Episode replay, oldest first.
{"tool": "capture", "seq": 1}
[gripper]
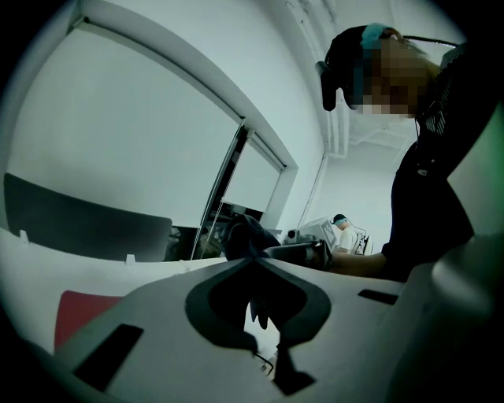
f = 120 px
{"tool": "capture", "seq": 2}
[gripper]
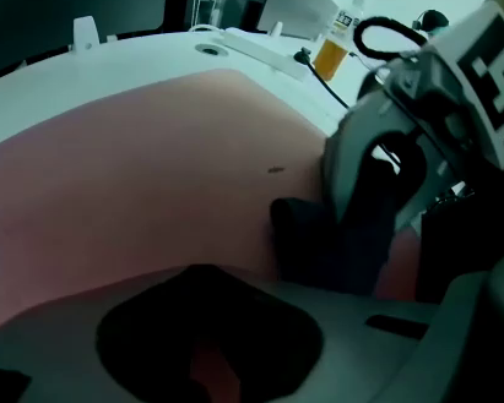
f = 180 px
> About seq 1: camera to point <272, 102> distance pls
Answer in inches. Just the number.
28.3
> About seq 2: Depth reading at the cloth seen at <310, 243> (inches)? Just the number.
4.9
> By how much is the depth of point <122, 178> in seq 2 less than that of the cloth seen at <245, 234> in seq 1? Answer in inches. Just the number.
2.3
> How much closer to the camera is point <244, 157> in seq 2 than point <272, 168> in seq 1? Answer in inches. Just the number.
44.3
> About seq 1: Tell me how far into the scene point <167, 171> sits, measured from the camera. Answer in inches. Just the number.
21.2
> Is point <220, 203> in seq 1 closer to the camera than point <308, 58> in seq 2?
no
